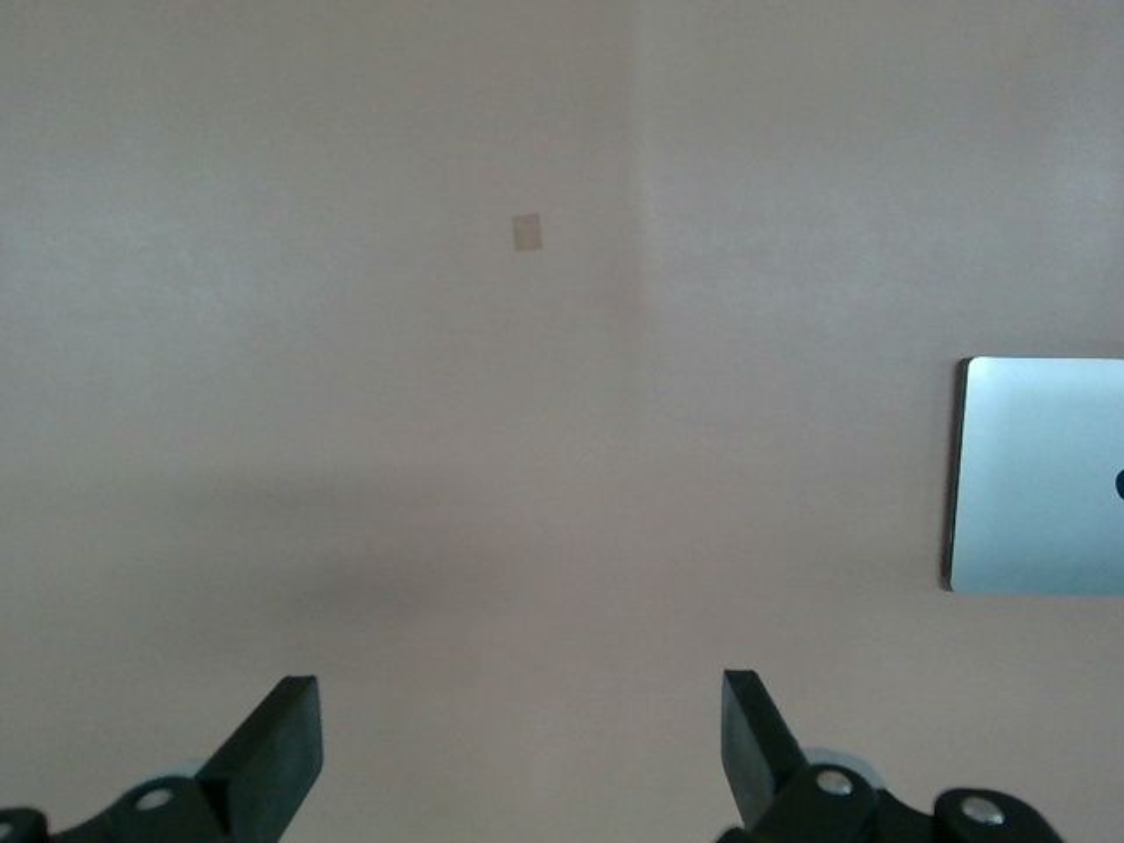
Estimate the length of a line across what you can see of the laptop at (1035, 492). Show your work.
True size ≈ 20.7 cm
Opposite edges: (1034, 590), (1038, 359)
Size in the image = √((1038 - 1034)² + (590 - 359)²) = 231 px
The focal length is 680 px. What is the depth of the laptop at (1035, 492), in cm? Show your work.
Depth = focal length × true size / size in the image = 680 × 20.7 / 231 = 60.9 cm
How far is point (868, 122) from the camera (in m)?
0.567
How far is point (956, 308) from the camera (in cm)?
58.3
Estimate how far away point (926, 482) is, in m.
0.600
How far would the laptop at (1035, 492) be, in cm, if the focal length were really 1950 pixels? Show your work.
Depth = focal length × true size / size in the image = 1950 × 20.7 / 231 = 174.7 cm
